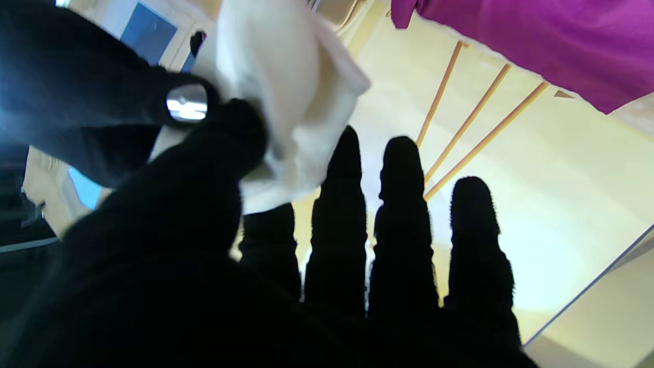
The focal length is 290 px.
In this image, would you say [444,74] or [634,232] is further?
[444,74]

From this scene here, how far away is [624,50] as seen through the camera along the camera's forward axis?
0.698ft

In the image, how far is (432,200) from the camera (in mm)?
570

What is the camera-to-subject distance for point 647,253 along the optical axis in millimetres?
397

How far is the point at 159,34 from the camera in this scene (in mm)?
796

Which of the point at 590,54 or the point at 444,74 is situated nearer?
the point at 590,54

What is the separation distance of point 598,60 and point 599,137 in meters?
0.25

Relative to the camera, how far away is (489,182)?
510 mm

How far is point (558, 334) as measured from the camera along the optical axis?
461 mm

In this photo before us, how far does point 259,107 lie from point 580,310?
0.59 meters

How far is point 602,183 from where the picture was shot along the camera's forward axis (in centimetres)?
42.3

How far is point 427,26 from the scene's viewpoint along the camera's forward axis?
0.57 metres

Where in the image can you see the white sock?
(284, 101)

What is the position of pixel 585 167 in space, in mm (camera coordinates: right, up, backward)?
(400, 25, -433)

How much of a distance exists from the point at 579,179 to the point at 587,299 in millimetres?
189

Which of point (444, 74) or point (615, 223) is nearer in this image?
point (615, 223)

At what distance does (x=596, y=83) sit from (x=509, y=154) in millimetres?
225

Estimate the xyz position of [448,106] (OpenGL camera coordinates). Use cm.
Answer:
(23.6, 15.1, -54.8)
